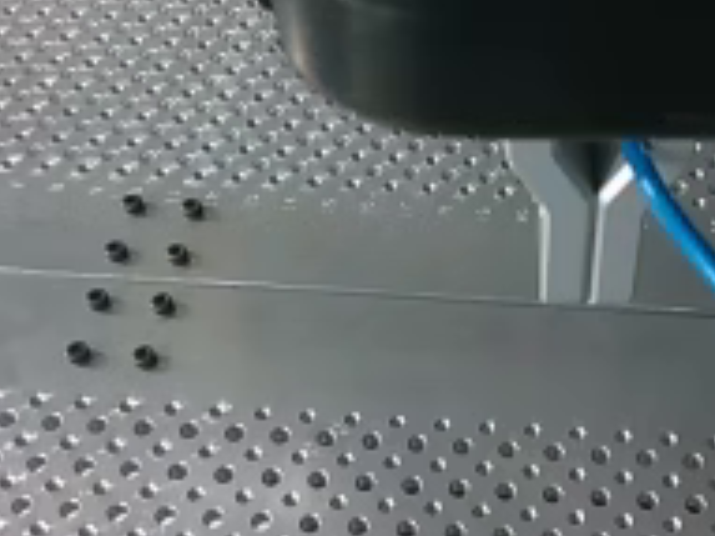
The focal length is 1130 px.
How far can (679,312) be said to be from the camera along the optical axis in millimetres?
527

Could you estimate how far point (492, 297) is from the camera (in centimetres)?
54.2

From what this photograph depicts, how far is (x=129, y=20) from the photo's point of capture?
68.8cm

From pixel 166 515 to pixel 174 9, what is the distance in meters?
0.329

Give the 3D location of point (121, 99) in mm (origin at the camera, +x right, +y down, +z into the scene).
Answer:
(-129, -93, 647)

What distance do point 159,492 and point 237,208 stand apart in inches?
6.25

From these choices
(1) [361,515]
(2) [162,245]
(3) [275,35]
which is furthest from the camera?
(3) [275,35]

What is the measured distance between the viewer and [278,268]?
0.564 meters

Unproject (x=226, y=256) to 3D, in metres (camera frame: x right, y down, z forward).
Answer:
(-0.064, -0.006, 0.571)

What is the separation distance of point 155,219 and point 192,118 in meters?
0.073

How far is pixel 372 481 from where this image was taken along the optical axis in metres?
0.489

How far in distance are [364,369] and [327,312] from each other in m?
0.037

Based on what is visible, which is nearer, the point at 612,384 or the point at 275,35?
the point at 612,384

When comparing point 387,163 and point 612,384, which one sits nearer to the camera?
point 612,384

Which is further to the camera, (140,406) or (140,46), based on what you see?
(140,46)

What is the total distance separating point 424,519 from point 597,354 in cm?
11.2

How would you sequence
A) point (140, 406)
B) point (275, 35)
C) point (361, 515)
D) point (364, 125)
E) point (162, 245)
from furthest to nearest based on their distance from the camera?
point (275, 35), point (364, 125), point (162, 245), point (140, 406), point (361, 515)

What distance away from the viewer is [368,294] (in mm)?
550

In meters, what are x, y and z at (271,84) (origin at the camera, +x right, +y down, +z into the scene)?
(-0.048, -0.103, 0.646)

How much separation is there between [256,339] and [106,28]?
0.810ft

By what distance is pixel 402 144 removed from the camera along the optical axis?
0.609 meters

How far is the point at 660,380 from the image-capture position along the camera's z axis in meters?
0.506

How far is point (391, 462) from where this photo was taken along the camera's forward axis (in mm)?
493
